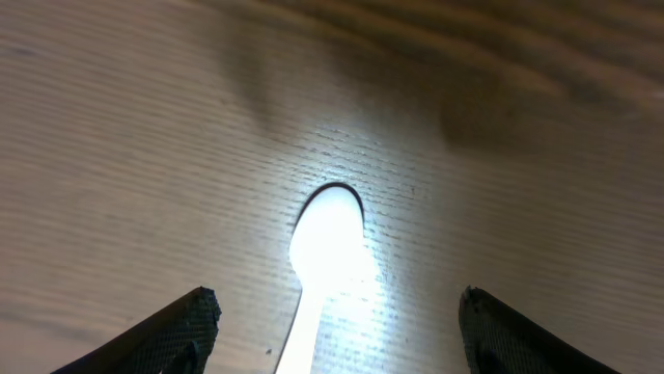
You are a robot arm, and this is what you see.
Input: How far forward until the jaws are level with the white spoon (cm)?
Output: 6.5 centimeters
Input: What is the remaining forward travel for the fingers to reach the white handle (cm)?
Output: 6.1 centimeters
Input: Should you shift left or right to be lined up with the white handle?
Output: Left
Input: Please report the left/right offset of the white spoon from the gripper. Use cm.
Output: Left by 0.2 centimeters
